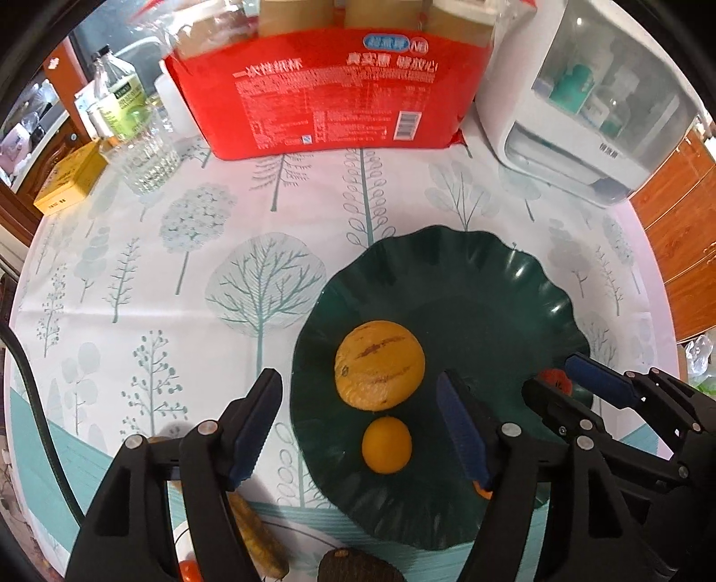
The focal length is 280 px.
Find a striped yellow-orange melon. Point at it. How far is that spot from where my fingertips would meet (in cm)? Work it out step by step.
Where the fingertips would meet: pixel (356, 374), depth ≈ 13.1 cm
Striped yellow-orange melon: pixel (379, 368), depth ≈ 13.8 cm
Forward = object depth - fingertip depth = 13.8 - 13.1 = 0.7 cm
Right of the fingertips ≈ 1.2 cm
Down from the fingertips ≈ -0.1 cm
Distance = sqrt(forward^2 + right^2 + down^2) = sqrt(0.7^2 + 1.2^2 + (-0.1)^2) = 1.4 cm
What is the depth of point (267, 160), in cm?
25.8
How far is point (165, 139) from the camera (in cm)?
22.6
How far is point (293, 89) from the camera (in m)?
0.174
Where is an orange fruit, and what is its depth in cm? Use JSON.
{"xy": [386, 447], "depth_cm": 14.7}
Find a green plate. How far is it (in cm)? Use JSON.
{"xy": [481, 305], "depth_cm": 20.3}
